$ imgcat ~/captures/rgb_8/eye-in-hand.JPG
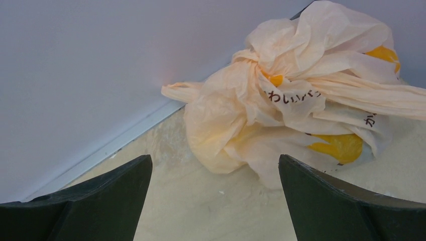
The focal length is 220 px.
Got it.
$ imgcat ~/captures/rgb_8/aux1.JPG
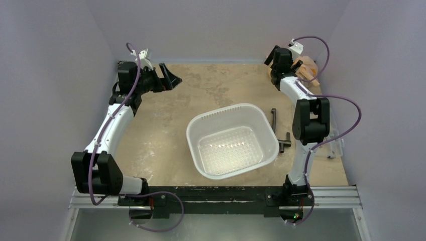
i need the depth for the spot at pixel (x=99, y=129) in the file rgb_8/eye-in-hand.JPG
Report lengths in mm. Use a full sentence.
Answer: Measured from the camera, the spot at pixel (x=99, y=129) in the file rgb_8/eye-in-hand.JPG is 338 mm away.
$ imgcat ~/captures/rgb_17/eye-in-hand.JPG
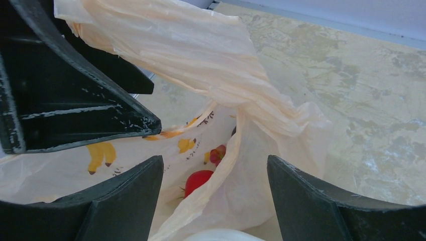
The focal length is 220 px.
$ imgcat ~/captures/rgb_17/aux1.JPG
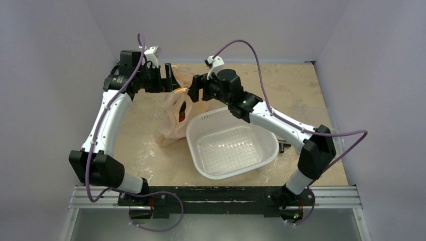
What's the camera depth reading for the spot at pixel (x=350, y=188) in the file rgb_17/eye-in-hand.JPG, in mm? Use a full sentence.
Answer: The z-distance from the camera to the spot at pixel (x=350, y=188) in the file rgb_17/eye-in-hand.JPG is 341 mm.
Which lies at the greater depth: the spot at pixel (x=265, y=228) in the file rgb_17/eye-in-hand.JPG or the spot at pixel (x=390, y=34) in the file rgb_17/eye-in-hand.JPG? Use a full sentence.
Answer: Of the spot at pixel (x=265, y=228) in the file rgb_17/eye-in-hand.JPG and the spot at pixel (x=390, y=34) in the file rgb_17/eye-in-hand.JPG, the more distant from the viewpoint is the spot at pixel (x=390, y=34) in the file rgb_17/eye-in-hand.JPG.
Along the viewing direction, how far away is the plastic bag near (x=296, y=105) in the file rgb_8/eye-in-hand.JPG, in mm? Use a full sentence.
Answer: The z-distance from the camera to the plastic bag near (x=296, y=105) in the file rgb_8/eye-in-hand.JPG is 192 mm.
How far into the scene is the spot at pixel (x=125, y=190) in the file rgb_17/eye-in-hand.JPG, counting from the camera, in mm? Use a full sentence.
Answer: The spot at pixel (x=125, y=190) in the file rgb_17/eye-in-hand.JPG appears at a camera distance of 88 mm.
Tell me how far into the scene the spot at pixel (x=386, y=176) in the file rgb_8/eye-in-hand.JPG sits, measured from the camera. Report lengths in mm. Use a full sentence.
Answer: The spot at pixel (x=386, y=176) in the file rgb_8/eye-in-hand.JPG is at a depth of 254 mm.
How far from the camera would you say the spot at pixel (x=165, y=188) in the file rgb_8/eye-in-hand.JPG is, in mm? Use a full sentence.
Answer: From where the picture was taken, the spot at pixel (x=165, y=188) in the file rgb_8/eye-in-hand.JPG is about 309 mm away.
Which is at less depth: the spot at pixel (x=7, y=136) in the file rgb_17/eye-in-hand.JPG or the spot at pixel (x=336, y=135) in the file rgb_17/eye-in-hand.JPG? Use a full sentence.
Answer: When the spot at pixel (x=7, y=136) in the file rgb_17/eye-in-hand.JPG and the spot at pixel (x=336, y=135) in the file rgb_17/eye-in-hand.JPG are compared by distance to the camera, the closer is the spot at pixel (x=7, y=136) in the file rgb_17/eye-in-hand.JPG.
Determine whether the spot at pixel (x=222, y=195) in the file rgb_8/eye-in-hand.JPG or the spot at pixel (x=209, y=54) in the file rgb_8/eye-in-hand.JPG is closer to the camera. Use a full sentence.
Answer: Of the two, the spot at pixel (x=222, y=195) in the file rgb_8/eye-in-hand.JPG and the spot at pixel (x=209, y=54) in the file rgb_8/eye-in-hand.JPG, the one nearest the camera is the spot at pixel (x=222, y=195) in the file rgb_8/eye-in-hand.JPG.
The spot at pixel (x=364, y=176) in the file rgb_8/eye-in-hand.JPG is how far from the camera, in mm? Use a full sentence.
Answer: The picture puts the spot at pixel (x=364, y=176) in the file rgb_8/eye-in-hand.JPG at a depth of 259 mm.
